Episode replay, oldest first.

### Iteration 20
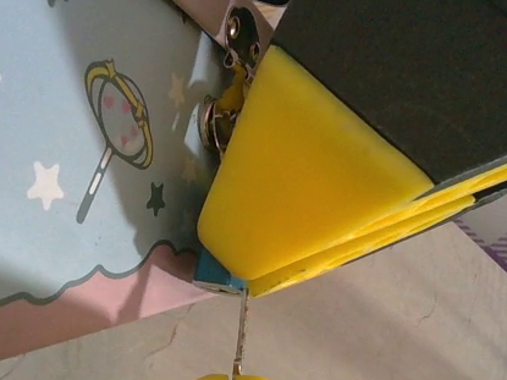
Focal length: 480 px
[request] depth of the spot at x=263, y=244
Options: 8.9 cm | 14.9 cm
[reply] 8.9 cm
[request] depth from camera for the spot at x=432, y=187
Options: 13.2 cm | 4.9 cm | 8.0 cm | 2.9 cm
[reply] 8.0 cm
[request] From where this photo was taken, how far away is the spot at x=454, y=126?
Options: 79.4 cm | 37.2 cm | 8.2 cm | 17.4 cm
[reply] 8.2 cm

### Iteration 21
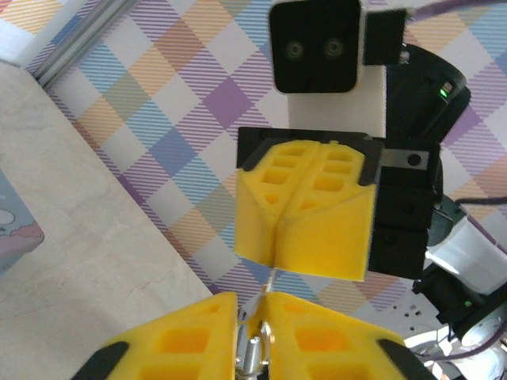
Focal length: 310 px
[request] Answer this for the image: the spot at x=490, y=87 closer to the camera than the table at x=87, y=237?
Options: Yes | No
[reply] No
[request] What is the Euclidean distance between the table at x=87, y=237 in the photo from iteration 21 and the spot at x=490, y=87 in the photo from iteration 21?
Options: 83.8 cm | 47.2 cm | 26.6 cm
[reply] 83.8 cm
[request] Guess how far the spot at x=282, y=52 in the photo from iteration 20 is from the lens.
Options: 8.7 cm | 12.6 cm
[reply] 8.7 cm
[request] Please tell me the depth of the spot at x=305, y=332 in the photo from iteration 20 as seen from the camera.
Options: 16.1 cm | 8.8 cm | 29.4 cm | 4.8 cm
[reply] 29.4 cm
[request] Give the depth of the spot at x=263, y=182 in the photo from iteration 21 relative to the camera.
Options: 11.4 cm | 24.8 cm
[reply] 11.4 cm
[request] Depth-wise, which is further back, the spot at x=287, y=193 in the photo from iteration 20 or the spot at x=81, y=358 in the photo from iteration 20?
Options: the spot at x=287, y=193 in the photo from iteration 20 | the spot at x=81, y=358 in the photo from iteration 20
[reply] the spot at x=81, y=358 in the photo from iteration 20
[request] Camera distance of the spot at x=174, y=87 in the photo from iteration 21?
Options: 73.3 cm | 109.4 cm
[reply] 73.3 cm
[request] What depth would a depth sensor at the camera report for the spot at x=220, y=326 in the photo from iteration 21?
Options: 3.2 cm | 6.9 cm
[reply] 6.9 cm
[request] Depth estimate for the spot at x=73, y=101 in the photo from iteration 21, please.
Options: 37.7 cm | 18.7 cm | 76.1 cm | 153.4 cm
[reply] 76.1 cm
